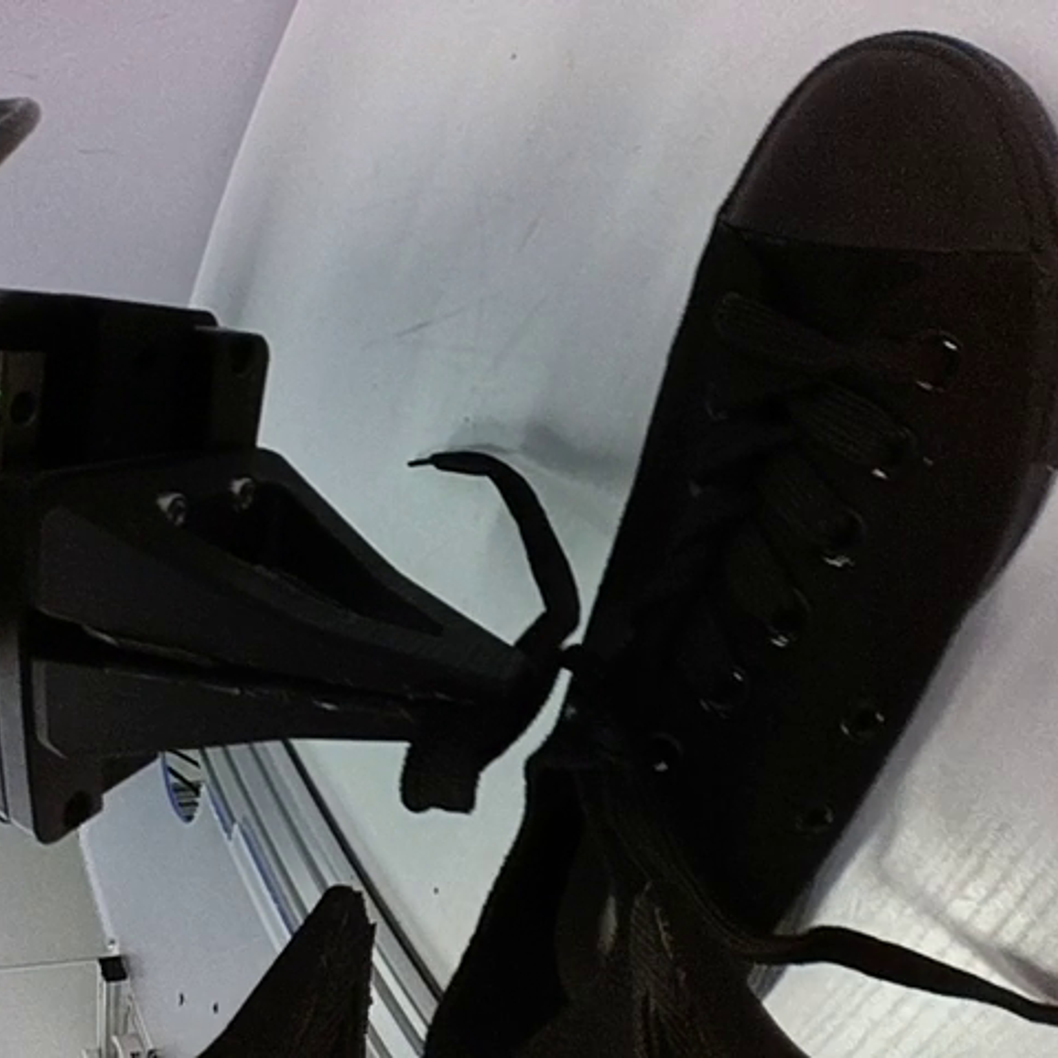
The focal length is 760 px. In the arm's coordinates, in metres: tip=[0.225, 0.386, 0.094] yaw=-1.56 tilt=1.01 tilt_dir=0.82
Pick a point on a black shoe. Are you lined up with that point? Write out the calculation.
Black shoe: pixel (858, 441)
Where the gripper would land, going straight down: (677, 857)
Offset right in the image ≈ 0.030 m
Offset up in the image ≈ 0.067 m
Image right, in the arm's axes = (cos(yaw), sin(yaw)) = (cos(-1.56), sin(-1.56)) = (0.011, -1.000)
Image up, in the arm's axes = (-sin(yaw), cos(yaw)) = (1.000, 0.011)
Move = offset right · image right + offset up · image up = 0.030 · (0.011, -1.000) + 0.067 · (1.000, 0.011) = (0.067, -0.029) m
Target = tip + move = (0.225, 0.386) + (0.067, -0.029) = (0.292, 0.357) m
Length of the move = √(0.067² + (-0.029)²) = 0.073 m
Lined up (within 0.02 m)? 0.073 ≥ 0.02, so no
